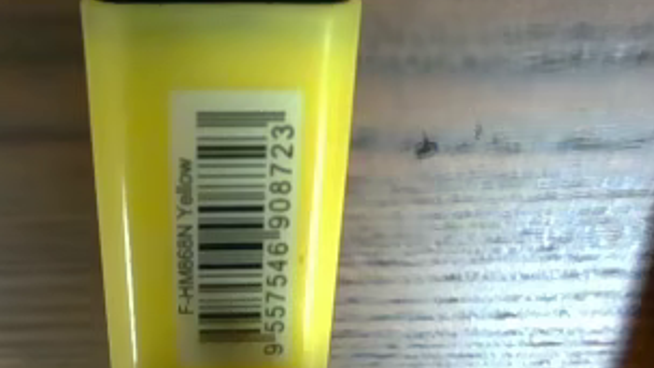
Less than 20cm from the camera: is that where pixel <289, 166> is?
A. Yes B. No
A. Yes
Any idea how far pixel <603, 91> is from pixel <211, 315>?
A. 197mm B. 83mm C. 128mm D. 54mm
D. 54mm
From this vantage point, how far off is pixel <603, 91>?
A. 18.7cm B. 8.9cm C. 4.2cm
B. 8.9cm
